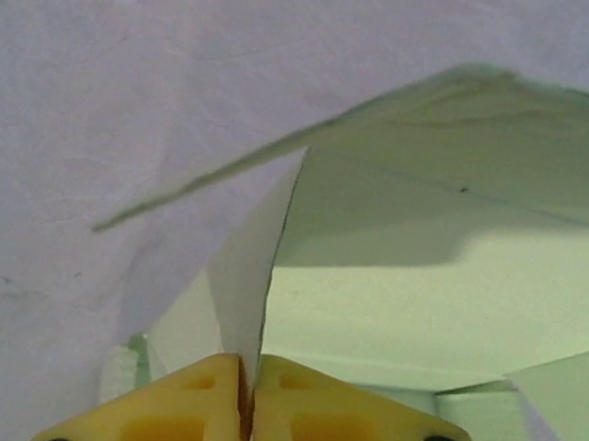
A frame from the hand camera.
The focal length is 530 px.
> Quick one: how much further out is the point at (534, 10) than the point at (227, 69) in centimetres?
17.4
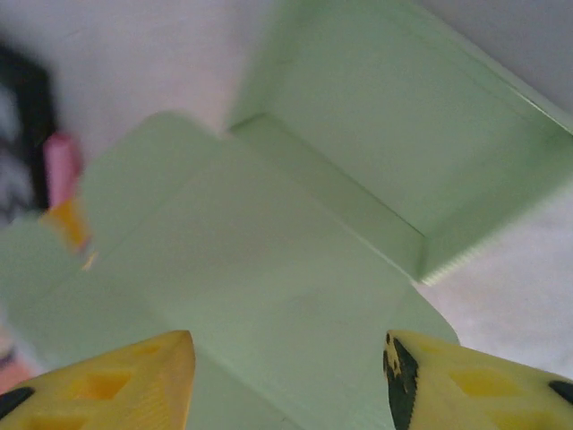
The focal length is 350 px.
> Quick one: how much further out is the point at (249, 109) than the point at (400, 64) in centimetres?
5.5
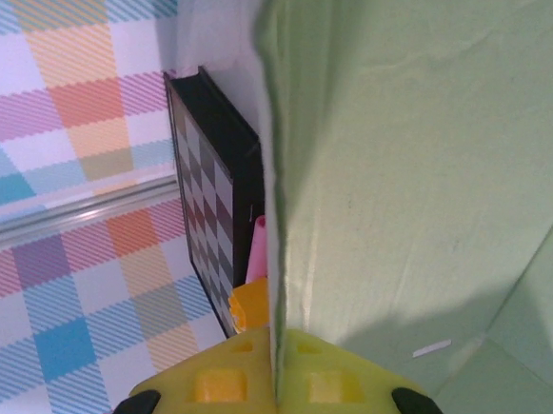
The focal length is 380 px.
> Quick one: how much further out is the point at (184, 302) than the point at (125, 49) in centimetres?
28.6
